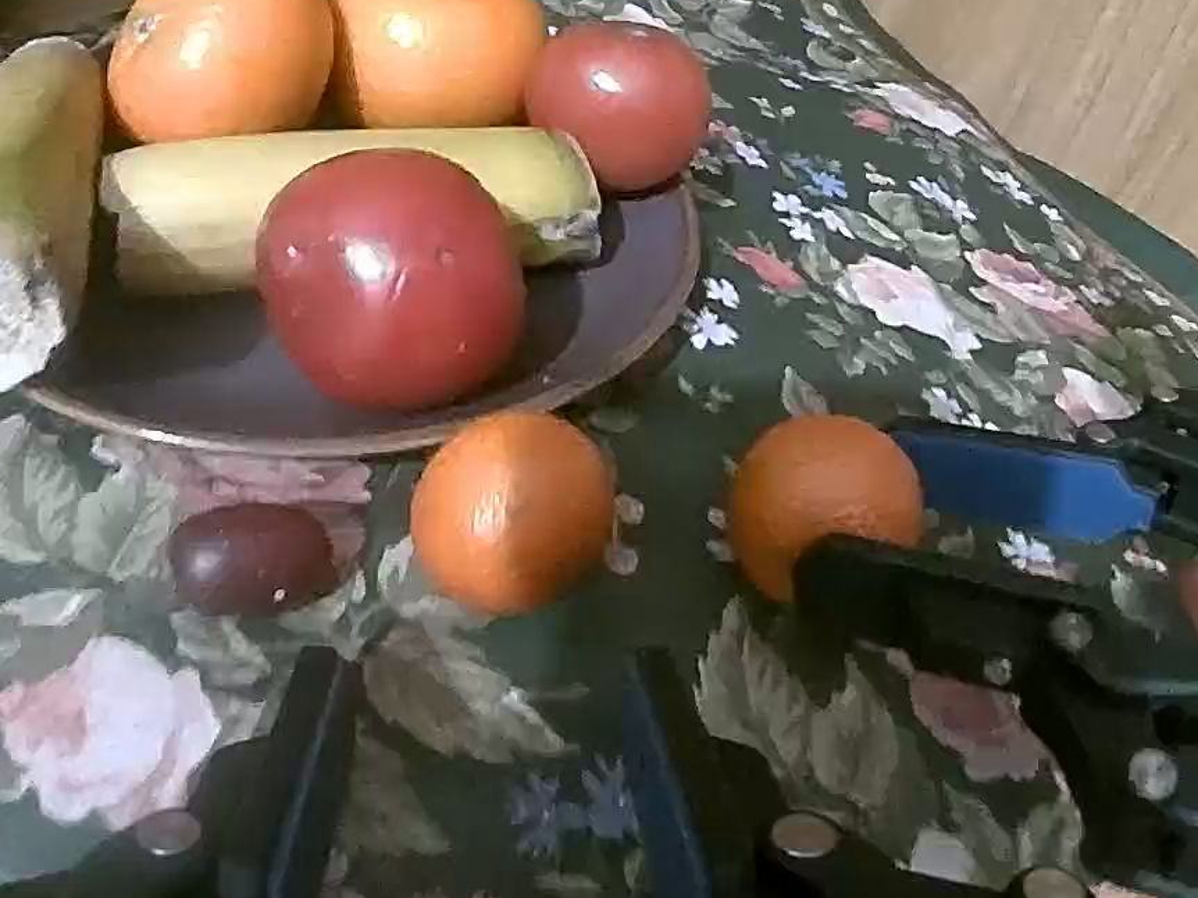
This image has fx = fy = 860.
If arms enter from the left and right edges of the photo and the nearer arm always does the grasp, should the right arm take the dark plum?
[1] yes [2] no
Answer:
[2] no
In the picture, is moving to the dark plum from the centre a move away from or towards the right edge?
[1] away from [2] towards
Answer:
[1] away from
